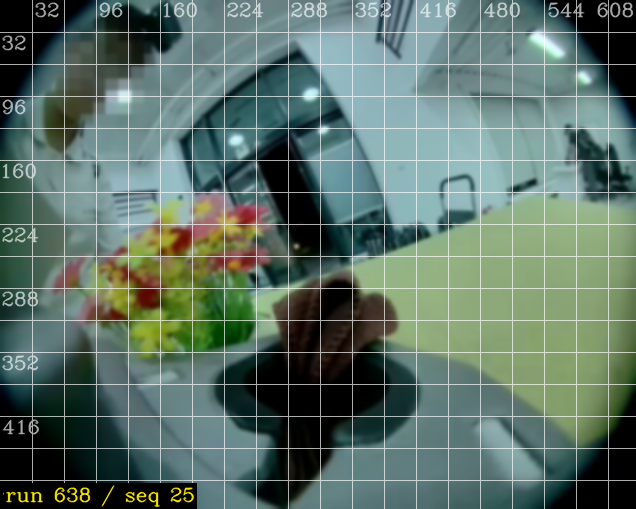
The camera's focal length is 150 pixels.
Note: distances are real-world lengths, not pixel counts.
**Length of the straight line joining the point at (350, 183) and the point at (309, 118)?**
Estimated: 1.35 metres.

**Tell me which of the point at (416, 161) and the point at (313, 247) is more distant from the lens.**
The point at (313, 247) is further.

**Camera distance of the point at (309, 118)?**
Estimated at 1.99 metres.

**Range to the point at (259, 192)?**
The camera is 2.67 metres from the point at (259, 192).

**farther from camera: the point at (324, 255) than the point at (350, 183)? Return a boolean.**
true

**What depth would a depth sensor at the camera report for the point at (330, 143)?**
2.24 metres, roughly.

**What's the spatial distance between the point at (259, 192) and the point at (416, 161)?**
Around 2.74 metres, point to point.

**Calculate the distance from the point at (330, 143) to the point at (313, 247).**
They're about 1.91 metres apart.

